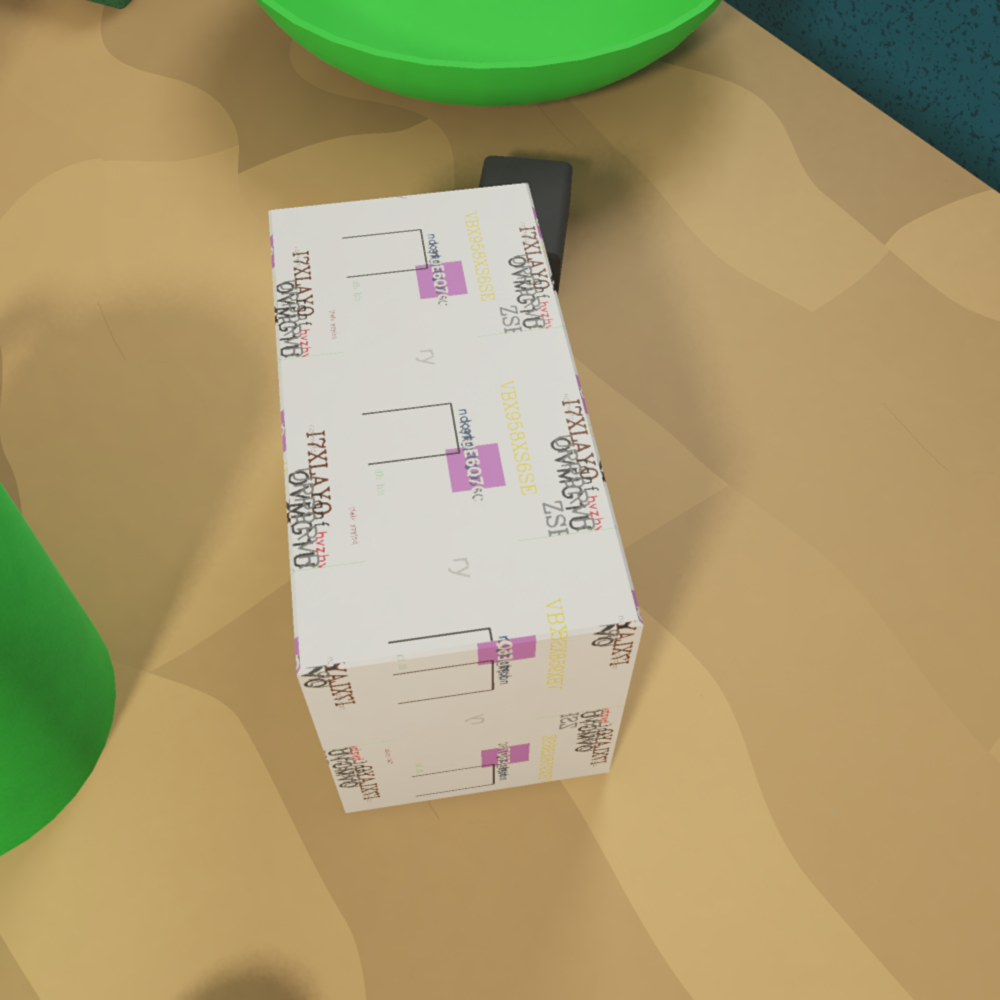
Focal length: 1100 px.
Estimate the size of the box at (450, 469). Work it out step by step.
Real size ≈ 14.2 cm
Edges: (421, 194), (484, 791)
Apparent size = √((484 − 421)² + (791 − 194)²) = 600 px
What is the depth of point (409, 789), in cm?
25.0
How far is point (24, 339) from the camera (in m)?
0.340
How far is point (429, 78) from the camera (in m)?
0.351
